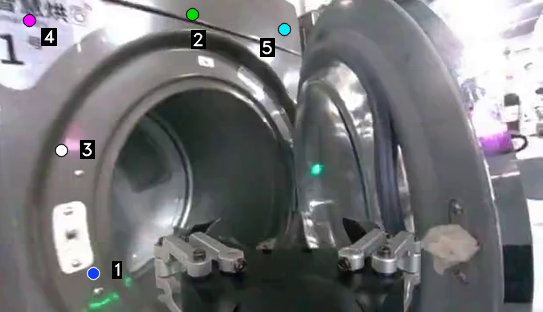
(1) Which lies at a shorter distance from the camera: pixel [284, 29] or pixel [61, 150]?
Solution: Pixel [61, 150].
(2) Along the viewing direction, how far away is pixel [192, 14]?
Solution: Approximately 474 mm.
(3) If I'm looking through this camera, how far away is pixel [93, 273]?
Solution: Approximately 346 mm.
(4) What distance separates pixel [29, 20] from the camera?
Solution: Approximately 318 mm.
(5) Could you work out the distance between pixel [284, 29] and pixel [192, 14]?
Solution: Approximately 279 mm.
